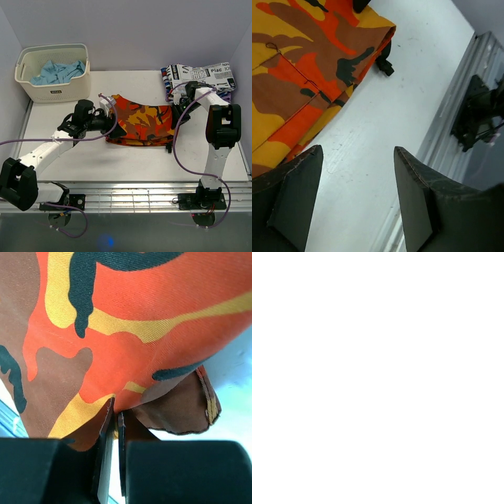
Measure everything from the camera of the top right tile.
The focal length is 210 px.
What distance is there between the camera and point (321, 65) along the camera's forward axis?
11.07 inches

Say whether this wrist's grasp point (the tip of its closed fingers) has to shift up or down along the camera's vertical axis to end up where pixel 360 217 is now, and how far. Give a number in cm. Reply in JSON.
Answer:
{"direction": "down", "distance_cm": 12.4}

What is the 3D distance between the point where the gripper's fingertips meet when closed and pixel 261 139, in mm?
138

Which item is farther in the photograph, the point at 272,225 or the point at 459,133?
the point at 459,133

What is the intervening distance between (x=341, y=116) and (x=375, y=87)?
0.302ft

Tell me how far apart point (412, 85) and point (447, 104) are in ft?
0.36

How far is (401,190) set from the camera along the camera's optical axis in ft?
0.38

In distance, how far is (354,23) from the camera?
1.073 ft

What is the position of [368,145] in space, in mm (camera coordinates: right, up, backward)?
(-16, -32, -347)

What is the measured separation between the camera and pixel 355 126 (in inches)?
13.37

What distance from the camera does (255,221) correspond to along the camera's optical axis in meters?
0.06

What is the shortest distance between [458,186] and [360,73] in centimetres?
26.0

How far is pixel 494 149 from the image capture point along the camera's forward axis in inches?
21.79

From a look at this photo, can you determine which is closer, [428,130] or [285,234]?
[285,234]

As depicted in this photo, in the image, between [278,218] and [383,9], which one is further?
[383,9]

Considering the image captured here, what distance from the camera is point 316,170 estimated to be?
0.431 feet

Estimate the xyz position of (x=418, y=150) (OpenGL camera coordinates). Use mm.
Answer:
(79, -48, -408)

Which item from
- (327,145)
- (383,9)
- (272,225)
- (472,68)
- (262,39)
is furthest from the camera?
(472,68)

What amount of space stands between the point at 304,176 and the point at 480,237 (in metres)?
0.09

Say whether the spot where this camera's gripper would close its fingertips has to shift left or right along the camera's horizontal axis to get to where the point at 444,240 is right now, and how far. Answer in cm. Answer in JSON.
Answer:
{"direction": "right", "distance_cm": 3.5}

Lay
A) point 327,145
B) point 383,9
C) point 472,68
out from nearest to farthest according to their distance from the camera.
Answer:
point 327,145
point 383,9
point 472,68

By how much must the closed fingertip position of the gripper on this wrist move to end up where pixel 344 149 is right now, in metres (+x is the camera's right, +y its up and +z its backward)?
(-0.039, -0.019, -0.173)

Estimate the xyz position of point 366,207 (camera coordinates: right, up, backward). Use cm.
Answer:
(-1.9, -12.9, -32.4)

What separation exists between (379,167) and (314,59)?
0.655ft

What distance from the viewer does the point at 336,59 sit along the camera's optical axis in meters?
0.29

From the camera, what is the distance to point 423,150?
1.364 feet

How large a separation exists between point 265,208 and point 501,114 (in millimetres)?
487
